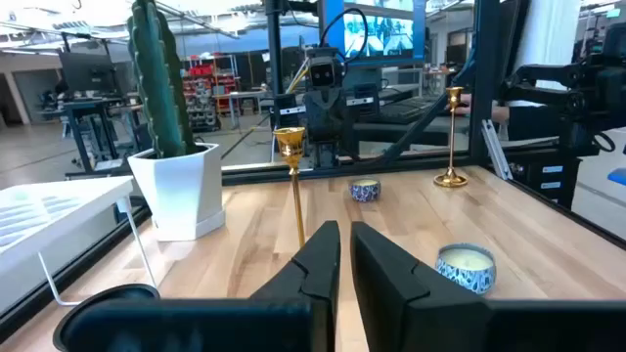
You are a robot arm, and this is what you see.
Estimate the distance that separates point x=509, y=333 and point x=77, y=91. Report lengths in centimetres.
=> 424.0 centimetres
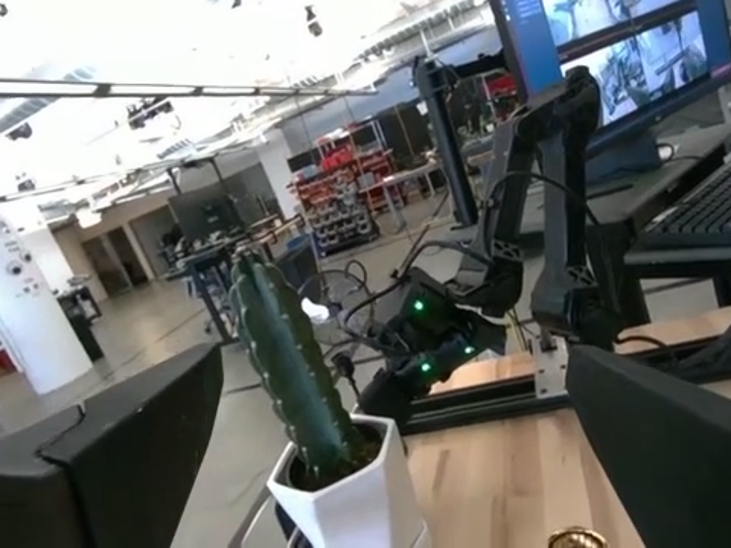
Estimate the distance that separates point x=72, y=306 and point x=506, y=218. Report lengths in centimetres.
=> 585.4 centimetres
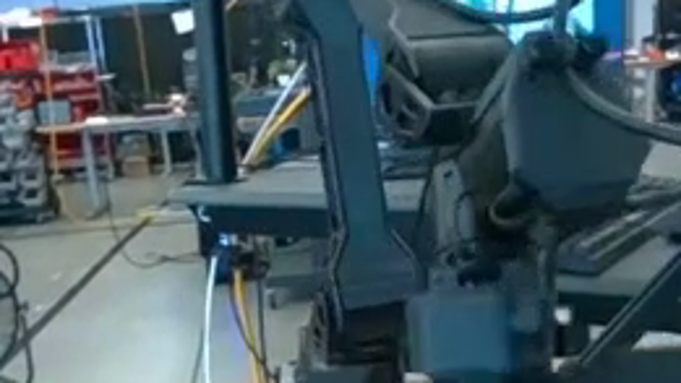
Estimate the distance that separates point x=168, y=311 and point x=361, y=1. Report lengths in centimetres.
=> 366.8 centimetres
